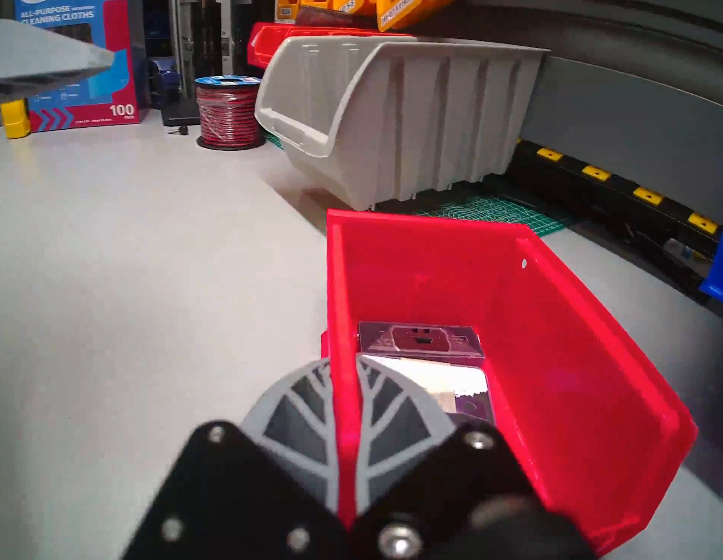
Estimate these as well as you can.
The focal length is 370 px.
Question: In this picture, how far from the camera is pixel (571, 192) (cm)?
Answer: 40.9 centimetres

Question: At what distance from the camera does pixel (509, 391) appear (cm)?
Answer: 19.2 centimetres

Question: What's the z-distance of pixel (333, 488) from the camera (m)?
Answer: 0.062 metres

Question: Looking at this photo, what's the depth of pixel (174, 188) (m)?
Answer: 0.363 metres

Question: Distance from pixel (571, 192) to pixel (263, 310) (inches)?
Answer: 14.8 inches

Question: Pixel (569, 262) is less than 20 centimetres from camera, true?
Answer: no

